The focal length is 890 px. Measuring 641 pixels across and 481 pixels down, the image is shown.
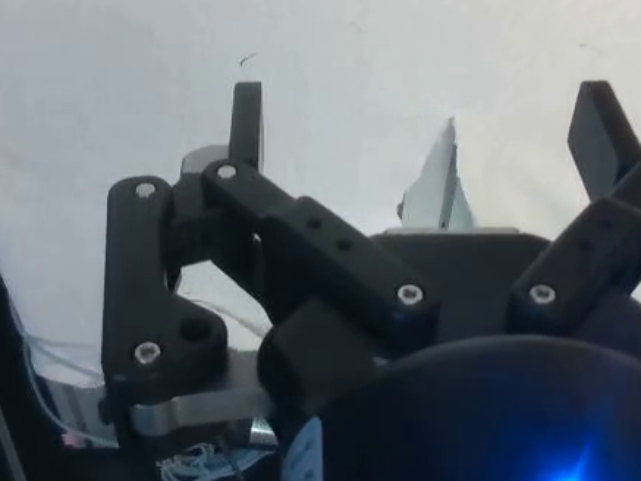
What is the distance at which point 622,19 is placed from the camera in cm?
58.1

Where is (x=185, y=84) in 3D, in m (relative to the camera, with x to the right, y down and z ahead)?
(-0.094, -0.109, 0.619)

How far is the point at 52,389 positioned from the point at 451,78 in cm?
54.6

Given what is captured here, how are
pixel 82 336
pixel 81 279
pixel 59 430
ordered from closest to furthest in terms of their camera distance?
pixel 81 279 < pixel 82 336 < pixel 59 430

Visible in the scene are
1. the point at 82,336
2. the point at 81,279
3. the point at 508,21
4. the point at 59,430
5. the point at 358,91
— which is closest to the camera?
the point at 508,21

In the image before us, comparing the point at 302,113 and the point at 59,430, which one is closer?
the point at 302,113

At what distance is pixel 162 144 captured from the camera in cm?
66.3

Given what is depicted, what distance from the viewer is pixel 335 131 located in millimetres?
652

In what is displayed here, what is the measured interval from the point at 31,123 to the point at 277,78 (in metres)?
0.186

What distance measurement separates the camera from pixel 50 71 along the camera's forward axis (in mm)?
609

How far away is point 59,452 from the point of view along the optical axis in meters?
1.001

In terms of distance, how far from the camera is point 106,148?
0.666 metres

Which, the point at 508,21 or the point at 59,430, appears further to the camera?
the point at 59,430

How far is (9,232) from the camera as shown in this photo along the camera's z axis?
74.1 centimetres

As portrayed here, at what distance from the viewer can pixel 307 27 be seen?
0.582 metres

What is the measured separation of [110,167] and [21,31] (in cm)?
13.2

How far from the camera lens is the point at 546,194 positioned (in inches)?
27.74

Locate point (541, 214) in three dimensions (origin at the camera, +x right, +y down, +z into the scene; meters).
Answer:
(0.179, -0.021, 0.722)

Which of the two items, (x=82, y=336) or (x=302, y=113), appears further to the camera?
(x=82, y=336)

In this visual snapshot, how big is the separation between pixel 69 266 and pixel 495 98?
391 millimetres

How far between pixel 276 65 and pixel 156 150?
0.404 ft

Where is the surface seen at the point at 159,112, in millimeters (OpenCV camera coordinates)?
(-116, -92, 638)

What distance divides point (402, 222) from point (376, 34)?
0.183m
